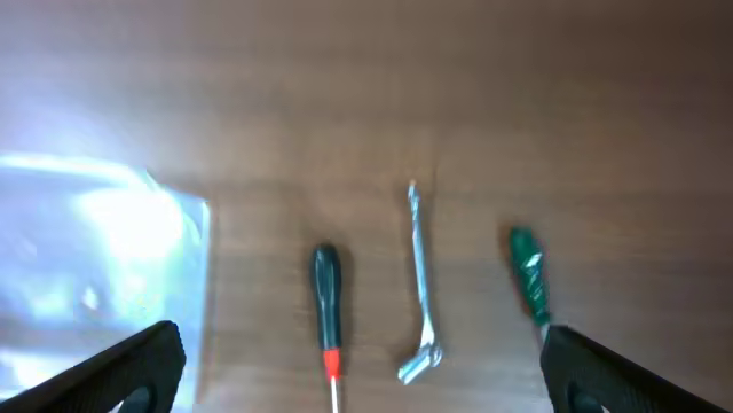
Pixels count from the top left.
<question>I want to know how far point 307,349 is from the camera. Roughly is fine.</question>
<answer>280 mm</answer>
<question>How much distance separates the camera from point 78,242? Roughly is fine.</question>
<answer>281 mm</answer>
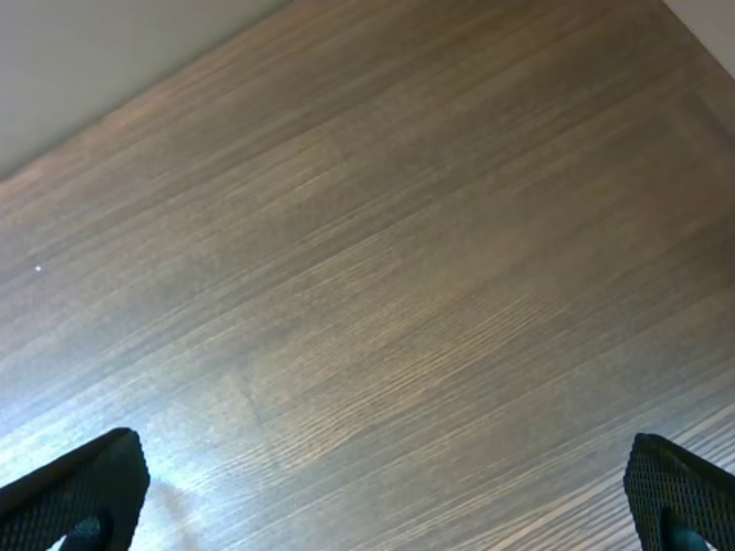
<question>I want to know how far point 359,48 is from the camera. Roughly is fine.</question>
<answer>468 mm</answer>
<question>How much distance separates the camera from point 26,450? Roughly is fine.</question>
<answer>442 mm</answer>
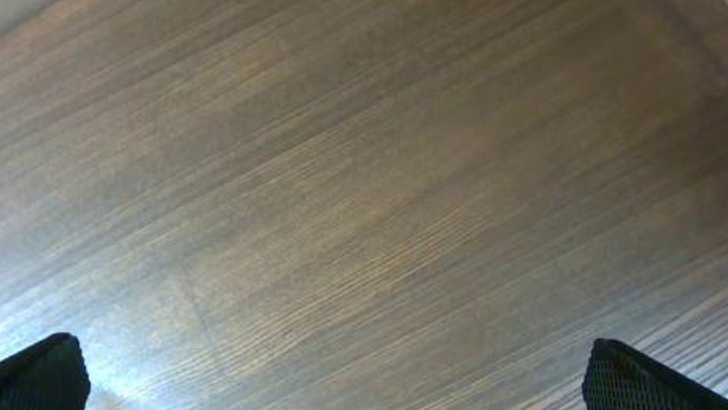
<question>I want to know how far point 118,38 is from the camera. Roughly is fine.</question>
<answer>451 mm</answer>
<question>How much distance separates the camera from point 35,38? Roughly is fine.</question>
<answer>457 mm</answer>
